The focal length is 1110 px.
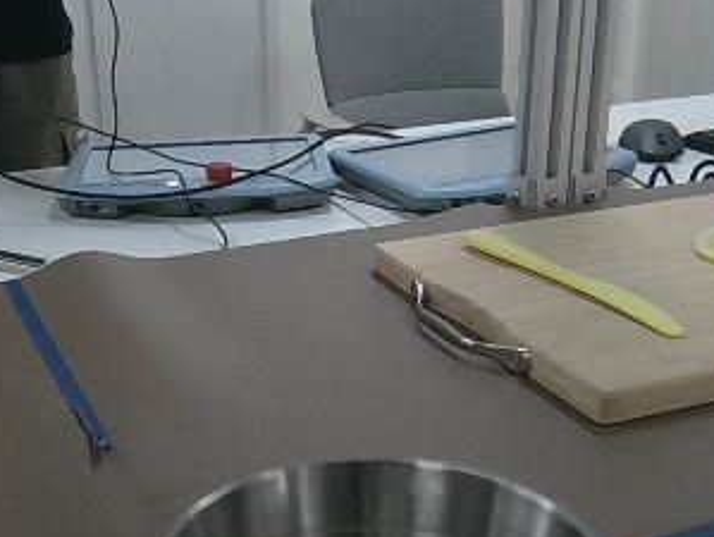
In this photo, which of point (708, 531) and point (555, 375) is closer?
point (708, 531)

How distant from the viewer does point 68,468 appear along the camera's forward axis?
46.5 cm

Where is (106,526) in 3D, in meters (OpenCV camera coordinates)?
(-0.098, 0.101, 0.423)

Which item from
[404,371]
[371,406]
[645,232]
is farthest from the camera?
[645,232]

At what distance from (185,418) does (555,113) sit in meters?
0.40

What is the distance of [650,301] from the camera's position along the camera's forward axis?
60.3cm

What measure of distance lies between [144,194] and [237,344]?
587mm

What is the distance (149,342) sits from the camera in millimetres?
593

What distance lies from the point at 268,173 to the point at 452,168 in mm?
201

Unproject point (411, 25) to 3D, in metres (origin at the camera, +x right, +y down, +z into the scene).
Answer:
(0.115, -0.516, 2.418)

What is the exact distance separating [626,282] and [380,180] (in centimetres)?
60.3

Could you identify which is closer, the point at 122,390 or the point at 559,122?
the point at 122,390

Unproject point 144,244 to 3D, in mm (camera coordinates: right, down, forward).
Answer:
(-208, -23, 1081)

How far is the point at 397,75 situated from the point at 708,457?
2.03 meters

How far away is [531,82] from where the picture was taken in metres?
0.78

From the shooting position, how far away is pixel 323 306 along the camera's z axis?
0.65 meters

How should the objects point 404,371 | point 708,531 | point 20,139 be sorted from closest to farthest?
point 708,531, point 404,371, point 20,139

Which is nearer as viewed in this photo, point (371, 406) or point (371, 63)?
point (371, 406)

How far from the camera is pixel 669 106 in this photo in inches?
67.89

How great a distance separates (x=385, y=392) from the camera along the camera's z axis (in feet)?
1.76

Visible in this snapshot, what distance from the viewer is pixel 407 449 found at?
48.3 centimetres

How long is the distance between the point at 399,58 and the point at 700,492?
204.3cm

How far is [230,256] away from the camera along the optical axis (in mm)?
731
